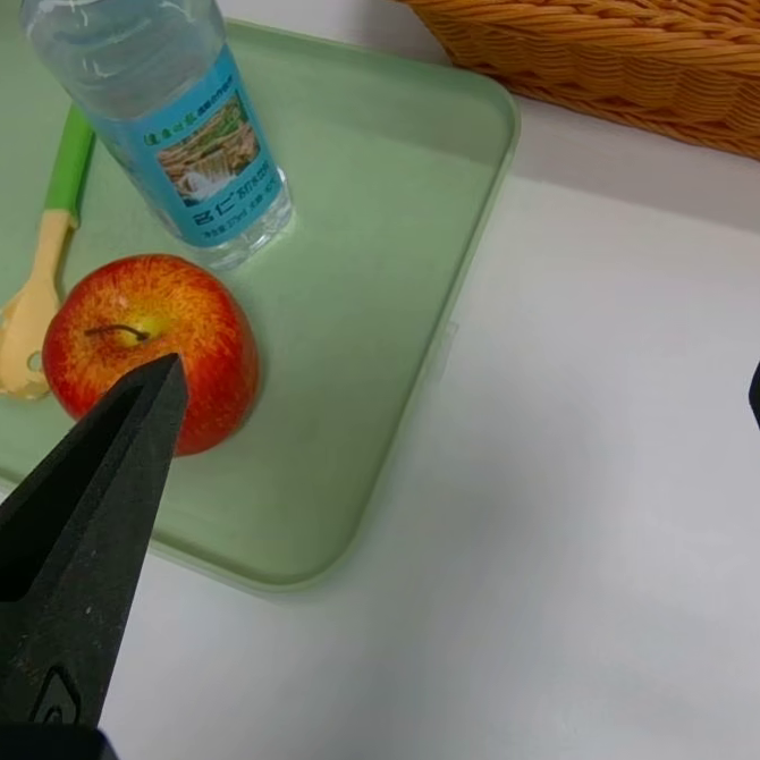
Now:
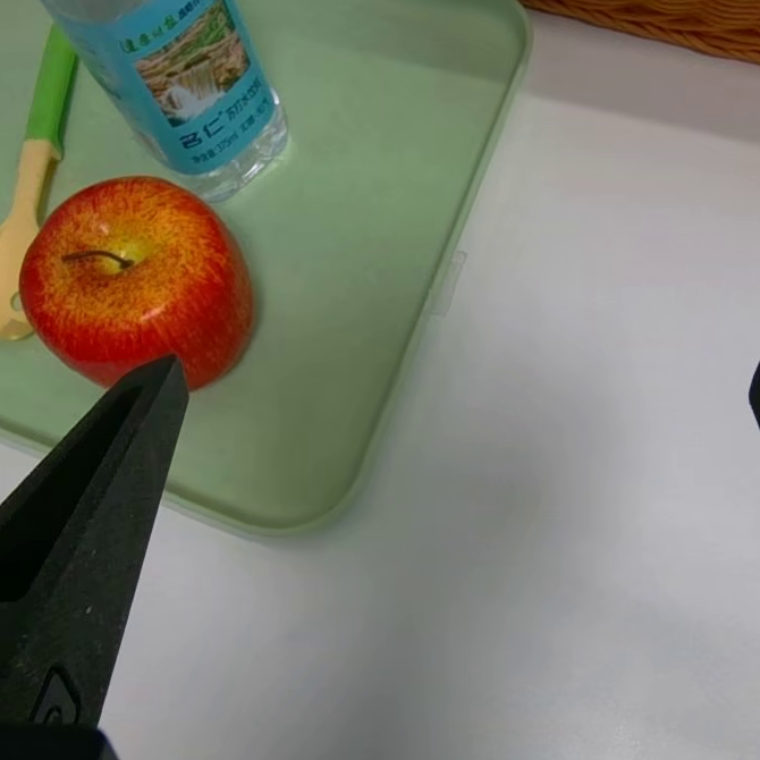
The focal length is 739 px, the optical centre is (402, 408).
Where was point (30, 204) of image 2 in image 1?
[48, 270]
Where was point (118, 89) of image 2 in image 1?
[139, 174]
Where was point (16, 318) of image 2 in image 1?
[33, 379]
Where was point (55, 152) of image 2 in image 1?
[72, 221]
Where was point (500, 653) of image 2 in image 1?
[490, 705]
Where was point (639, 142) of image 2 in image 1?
[619, 222]
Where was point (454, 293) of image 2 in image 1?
[447, 360]
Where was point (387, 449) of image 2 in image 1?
[383, 508]
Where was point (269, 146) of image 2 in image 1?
[275, 220]
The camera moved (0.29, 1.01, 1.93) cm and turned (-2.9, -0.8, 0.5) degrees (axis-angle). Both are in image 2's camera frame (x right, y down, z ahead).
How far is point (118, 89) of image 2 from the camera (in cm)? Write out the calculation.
Same point in image 1: (139, 174)
Lens distortion: small
Corrected for the turn = (139, 174) rotated by (2.9, 0.8, -0.5) degrees = (144, 136)
Shift in y = 136 − 89 = 47 px
Pixels from centre = 136 − 408 = -272 px
Depth = (focal length × move down − pixels from centre × move ahead) / shift = (739 × 1.01 − (-272) × 1.93) / 47 = (746.39 − (-524.96)) / 47 = 1271.35 / 47 = 27.0 cm
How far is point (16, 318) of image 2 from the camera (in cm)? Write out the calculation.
Same point in image 1: (33, 379)
Lens distortion: small
Corrected for the turn = (33, 379) rotated by (2.9, 0.8, -0.5) degrees = (44, 345)
Shift in x = 44 − 16 = 28 px
Pixels from centre = 44 − 402 = -358 px
Depth = (focal length × move right − pixels from centre × move ahead) / shift = (739 × 0.29 − (-358) × 1.93) / 28 = (214.31 − (-690.94)) / 28 = 905.25 / 28 = 32.3 cm
